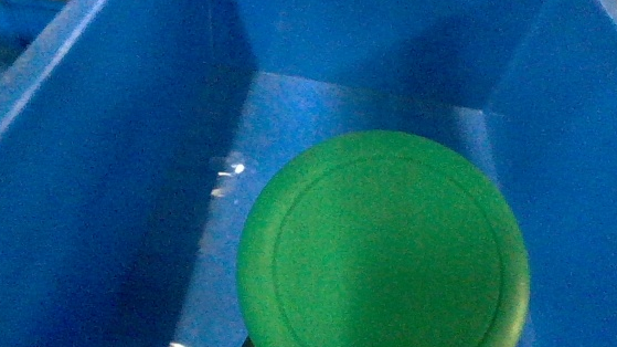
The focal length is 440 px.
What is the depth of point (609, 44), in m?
0.319
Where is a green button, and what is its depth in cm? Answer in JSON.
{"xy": [382, 275], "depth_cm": 6.4}
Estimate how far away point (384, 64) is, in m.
0.473
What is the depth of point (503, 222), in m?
0.067
